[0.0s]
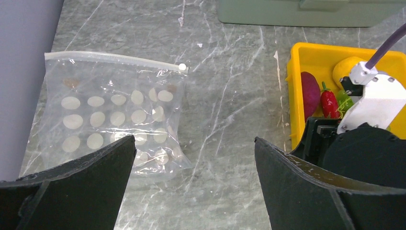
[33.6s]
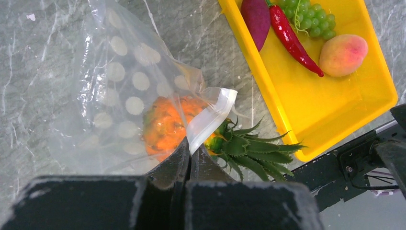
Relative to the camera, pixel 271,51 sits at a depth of 411 millimetres.
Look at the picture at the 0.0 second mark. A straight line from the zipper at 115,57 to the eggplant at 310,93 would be 413 millimetres long.
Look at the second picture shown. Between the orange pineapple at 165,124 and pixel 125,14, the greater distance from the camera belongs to pixel 125,14.
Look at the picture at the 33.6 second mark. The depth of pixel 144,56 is 356 millimetres.
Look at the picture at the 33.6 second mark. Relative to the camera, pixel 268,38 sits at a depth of 408 millimetres.
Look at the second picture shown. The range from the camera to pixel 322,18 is 391 millimetres.
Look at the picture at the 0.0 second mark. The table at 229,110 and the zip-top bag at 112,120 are 239 millimetres apart.
